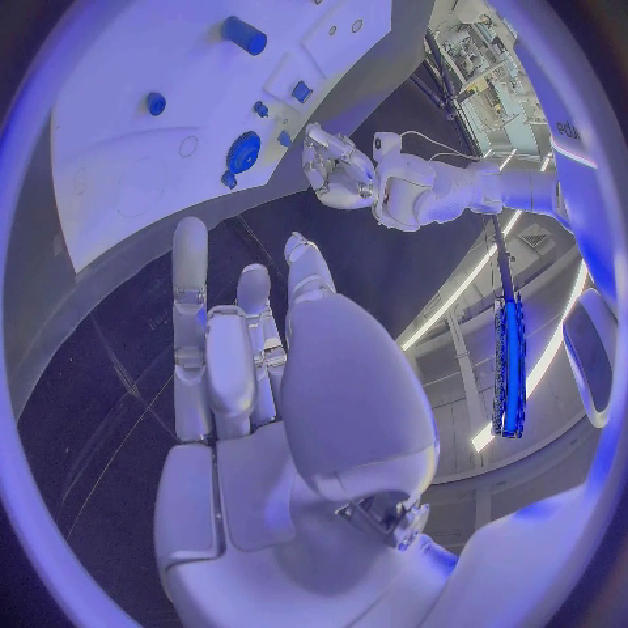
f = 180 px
Checking: how far is pixel [360, 263] from my camera right now, in cm?

110.2 centimetres

In this picture, how far from the camera is pixel [463, 353], in cm?

176.3 centimetres

distance from camera to pixel [204, 140], in cm?

14.6 centimetres

the camera and pixel [395, 250] more than 54 centimetres apart?

yes

Where along the depth axis is pixel [432, 230], counting from the camera, in cm?

102.1 centimetres

how far pixel [360, 263] from pixel [463, 353]
In cm, please.

194.7 centimetres

